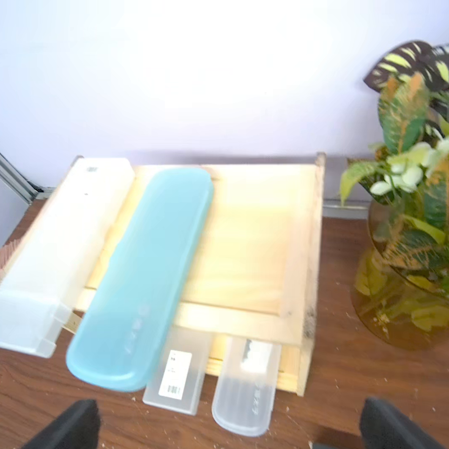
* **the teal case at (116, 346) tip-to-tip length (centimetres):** 22.2
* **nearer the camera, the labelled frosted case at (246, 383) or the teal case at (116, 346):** teal case
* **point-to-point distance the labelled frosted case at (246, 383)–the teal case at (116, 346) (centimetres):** 21.5
